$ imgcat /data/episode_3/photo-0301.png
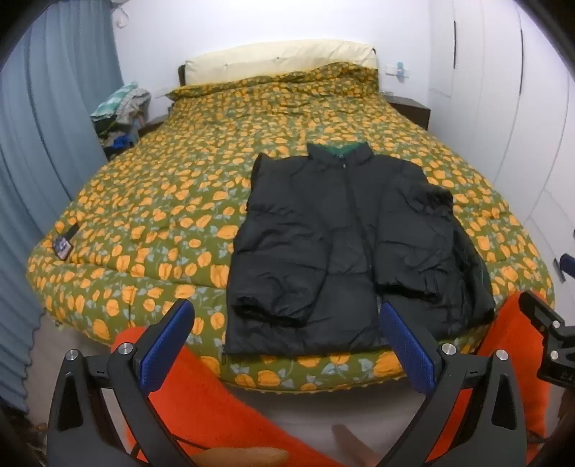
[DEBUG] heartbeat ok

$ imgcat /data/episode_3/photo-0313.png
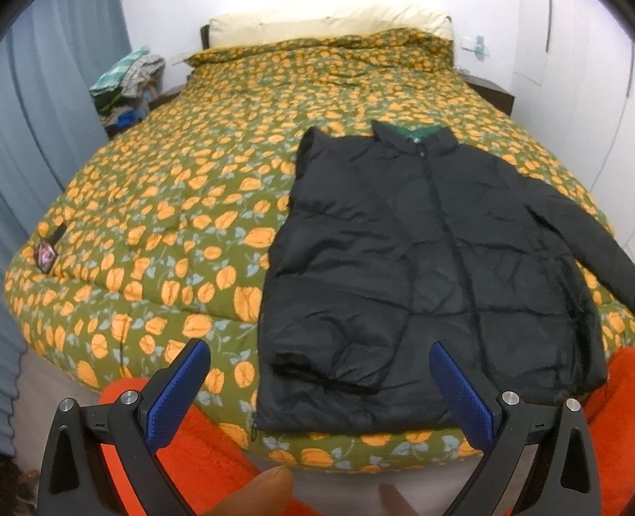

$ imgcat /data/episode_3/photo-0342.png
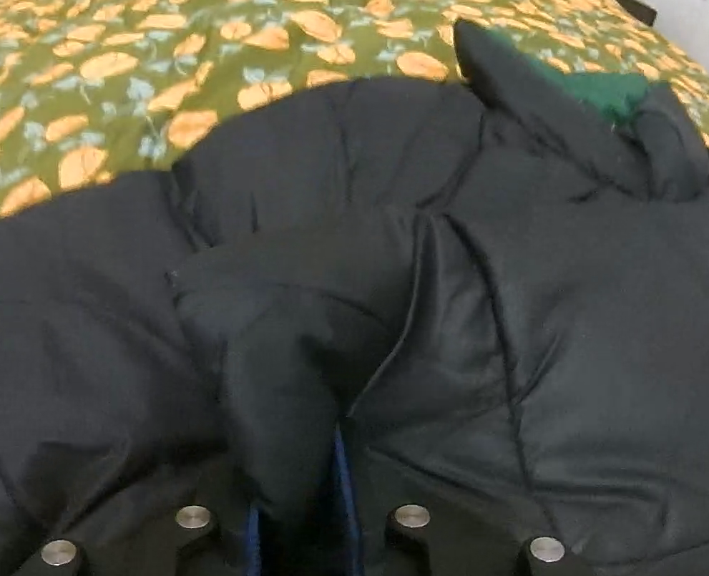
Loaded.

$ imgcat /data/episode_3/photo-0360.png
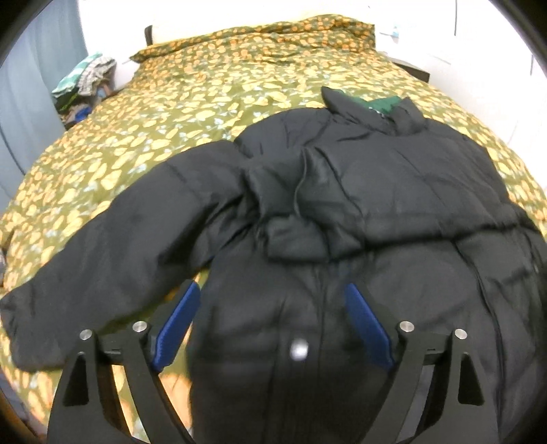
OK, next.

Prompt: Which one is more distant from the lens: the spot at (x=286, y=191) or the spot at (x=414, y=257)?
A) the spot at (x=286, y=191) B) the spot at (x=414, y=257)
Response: A)

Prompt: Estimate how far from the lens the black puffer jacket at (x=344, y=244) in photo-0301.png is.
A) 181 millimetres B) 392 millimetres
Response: B)

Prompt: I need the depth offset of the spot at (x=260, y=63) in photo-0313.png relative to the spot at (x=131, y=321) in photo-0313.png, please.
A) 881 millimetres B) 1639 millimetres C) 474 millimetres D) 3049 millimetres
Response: A)

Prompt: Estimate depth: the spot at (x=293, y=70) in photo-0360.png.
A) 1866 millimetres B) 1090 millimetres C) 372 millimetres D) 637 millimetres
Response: D)

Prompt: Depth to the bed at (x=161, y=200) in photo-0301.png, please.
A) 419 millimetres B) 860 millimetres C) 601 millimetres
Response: C)

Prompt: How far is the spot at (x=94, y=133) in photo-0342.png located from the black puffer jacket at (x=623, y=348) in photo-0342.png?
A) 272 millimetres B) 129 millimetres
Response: A)

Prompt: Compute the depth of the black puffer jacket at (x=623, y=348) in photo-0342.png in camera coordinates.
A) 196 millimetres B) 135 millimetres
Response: B)

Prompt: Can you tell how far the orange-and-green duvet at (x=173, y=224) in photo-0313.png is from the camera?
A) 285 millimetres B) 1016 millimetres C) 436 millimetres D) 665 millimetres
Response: C)

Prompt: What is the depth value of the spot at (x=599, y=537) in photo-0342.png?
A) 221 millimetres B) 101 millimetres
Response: B)

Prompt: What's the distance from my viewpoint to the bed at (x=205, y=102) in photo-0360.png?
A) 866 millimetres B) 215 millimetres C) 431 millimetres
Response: C)

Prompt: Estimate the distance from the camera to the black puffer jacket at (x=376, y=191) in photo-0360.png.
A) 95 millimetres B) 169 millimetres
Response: B)

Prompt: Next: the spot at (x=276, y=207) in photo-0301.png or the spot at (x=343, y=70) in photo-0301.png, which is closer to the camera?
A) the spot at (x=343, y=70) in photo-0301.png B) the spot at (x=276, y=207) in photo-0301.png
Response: B)

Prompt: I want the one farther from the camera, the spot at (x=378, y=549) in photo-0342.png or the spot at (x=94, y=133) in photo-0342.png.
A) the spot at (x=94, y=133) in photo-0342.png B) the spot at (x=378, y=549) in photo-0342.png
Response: A)

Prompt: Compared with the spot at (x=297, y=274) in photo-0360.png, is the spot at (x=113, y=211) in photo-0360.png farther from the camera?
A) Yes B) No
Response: A)

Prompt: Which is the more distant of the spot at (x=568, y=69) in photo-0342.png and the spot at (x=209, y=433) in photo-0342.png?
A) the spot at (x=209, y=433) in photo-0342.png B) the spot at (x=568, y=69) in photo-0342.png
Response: B)

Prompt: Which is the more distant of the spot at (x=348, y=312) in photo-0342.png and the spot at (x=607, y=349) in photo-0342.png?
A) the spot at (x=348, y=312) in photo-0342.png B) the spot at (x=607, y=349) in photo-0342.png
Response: B)

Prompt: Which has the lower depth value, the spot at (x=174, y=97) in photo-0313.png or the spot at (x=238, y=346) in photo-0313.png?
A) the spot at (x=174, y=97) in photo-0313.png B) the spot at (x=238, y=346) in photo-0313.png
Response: B)

